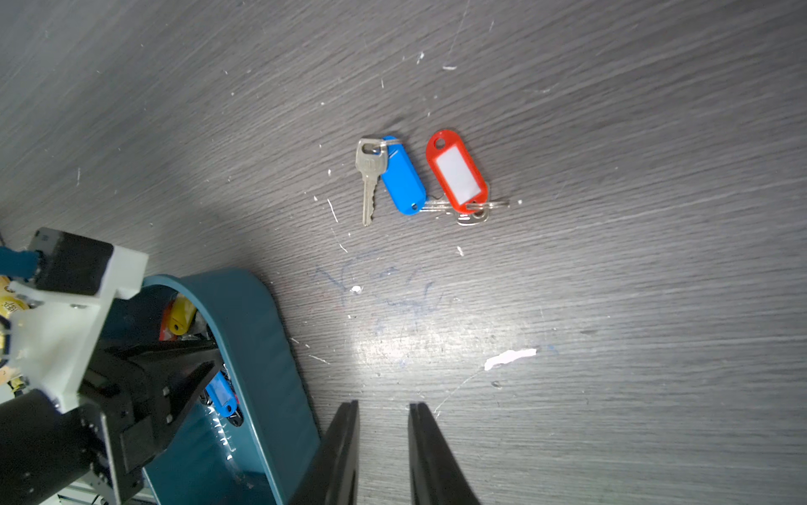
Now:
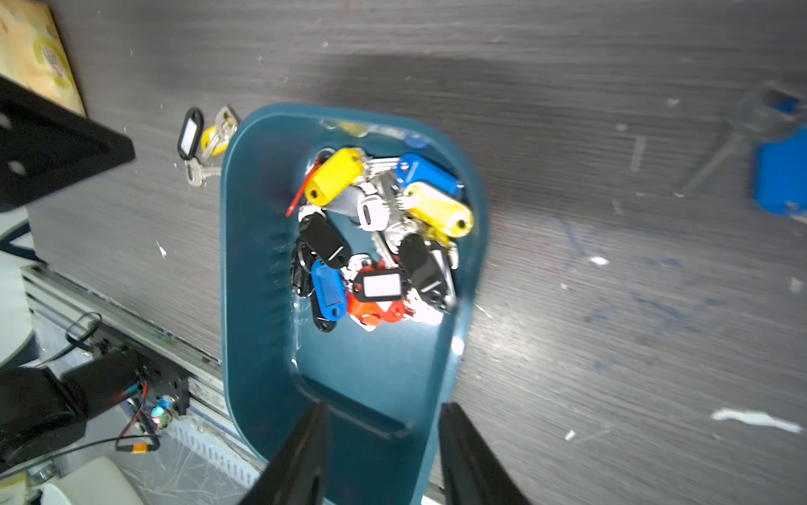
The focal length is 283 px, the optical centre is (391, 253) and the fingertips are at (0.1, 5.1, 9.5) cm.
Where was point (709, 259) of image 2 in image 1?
[408, 257]
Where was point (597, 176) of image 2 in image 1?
[322, 234]
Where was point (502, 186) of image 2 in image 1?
[281, 266]
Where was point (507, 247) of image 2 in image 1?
[306, 305]
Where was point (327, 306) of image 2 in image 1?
[222, 405]
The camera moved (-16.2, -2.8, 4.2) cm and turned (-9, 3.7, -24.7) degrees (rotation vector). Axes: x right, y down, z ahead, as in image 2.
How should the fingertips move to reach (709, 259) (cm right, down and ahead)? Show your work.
Same point in image 1: (408, 257)
Lens distortion: small
With the camera's turn undone = (408, 257) rotated by (9, -3.7, 24.7) degrees = (397, 217)
Shift in x = 397 - 709 = -312 px
Pixels from centre = 397 - 391 = 6 px
Depth = (focal length * move right - pixels from centre * move ahead) / shift = (283 * (-16.2) - 6 * 4.2) / (-312) = (-4584.6 - 25.2) / (-312) = -4609.8 / (-312) = 14.8 cm
Right of the camera = (x - centre x) * depth / focal length = (709 - 391) * 14.8 / 283 = 16.6 cm
Down from the camera = (y - centre y) * depth / focal length = (259 - 253) * 14.8 / 283 = 0.3 cm
From the fingertips = (right, down, depth) - fingertips = (16.6, 0.3, 14.8) - (0.1, 5.1, 9.5) = (16.5, -4.8, 5.3) cm
Between the fingers? no
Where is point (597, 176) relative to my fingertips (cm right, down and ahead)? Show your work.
Same point in image 1: (322, 234)
Lens distortion: small
With the camera's turn undone = (322, 234) rotated by (9, -3.7, 24.7) degrees = (325, 156)
Shift in x = 325 - 597 = -272 px
Pixels from centre = 325 - 391 = -66 px
Depth = (focal length * move right - pixels from centre * move ahead) / shift = (283 * (-16.2) - (-66) * 4.2) / (-272) = (-4584.6 - (-277.2)) / (-272) = -4307.4 / (-272) = 15.8 cm
Right of the camera ≈ 11.6 cm
Down from the camera ≈ -4.0 cm
From the fingertips = (right, down, depth) - fingertips = (11.6, -4.0, 15.8) - (0.1, 5.1, 9.5) = (11.5, -9.1, 6.3) cm
Between the fingers? no
